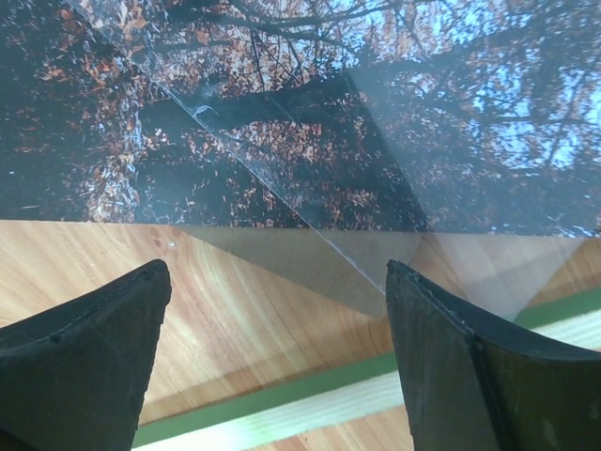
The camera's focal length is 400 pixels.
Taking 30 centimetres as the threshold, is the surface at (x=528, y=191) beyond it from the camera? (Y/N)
N
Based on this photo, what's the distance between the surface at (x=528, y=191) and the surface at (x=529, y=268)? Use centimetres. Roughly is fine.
approx 4 centimetres
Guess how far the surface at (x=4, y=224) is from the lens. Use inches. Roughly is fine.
Depth: 7 inches.
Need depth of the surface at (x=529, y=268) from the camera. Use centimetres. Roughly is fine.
19 centimetres.
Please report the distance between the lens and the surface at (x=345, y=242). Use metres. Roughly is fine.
The depth is 0.17 metres.
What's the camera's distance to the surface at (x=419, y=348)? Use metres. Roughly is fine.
Estimated at 0.11 metres.
